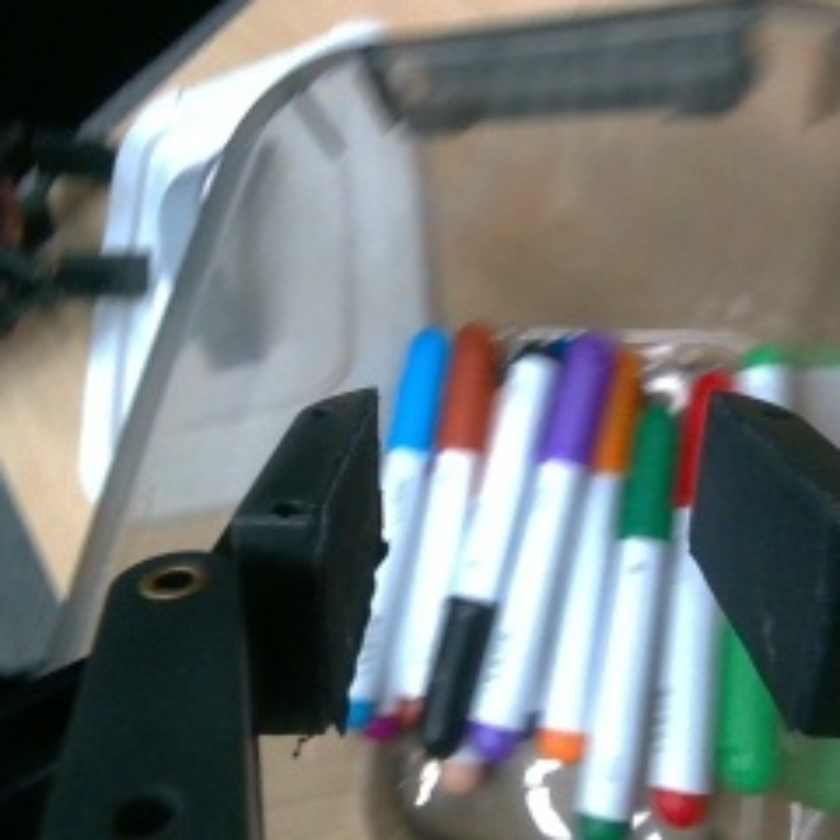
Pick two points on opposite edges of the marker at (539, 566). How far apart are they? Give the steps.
Actual span ≈ 13.8 cm
Opposite edges: (491, 762), (597, 337)
Span in pixels = √((597 − 491)² + (762 − 337)²) = 438 px
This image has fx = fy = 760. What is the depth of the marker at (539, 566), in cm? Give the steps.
Distance from the camera = focal length × actual span ÷ span in pixels = 760 × 13.8 ÷ 438 = 23.9 cm
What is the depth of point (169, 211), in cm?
32.6
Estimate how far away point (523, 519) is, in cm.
25.1
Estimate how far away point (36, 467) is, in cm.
35.9
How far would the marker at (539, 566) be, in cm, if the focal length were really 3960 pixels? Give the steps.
Distance from the camera = focal length × actual span ÷ span in pixels = 3960 × 13.8 ÷ 438 = 124.8 cm
